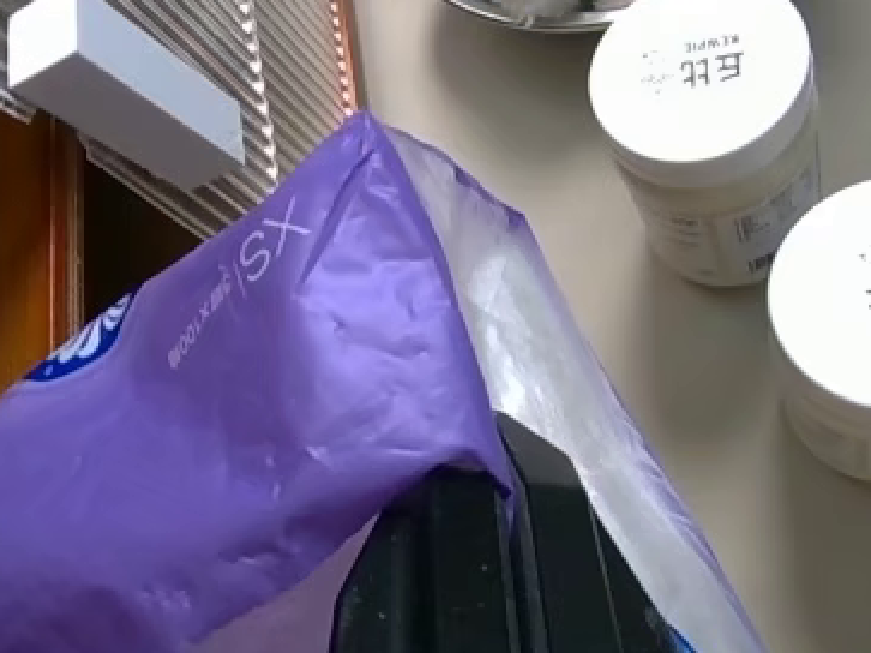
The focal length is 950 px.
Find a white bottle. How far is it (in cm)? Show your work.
Location: (701, 70)
Endpoints: (607, 135), (813, 126)
Apparent size = sqrt((813 - 607)**2 + (135 - 126)**2) = 206 px
True size ~ 5.3 cm
Depth = focal length * true size / apparent size = 950 * 5.3 / 206 = 24.4 cm
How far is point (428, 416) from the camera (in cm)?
9.4
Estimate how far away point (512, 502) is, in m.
0.090
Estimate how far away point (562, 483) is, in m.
0.093
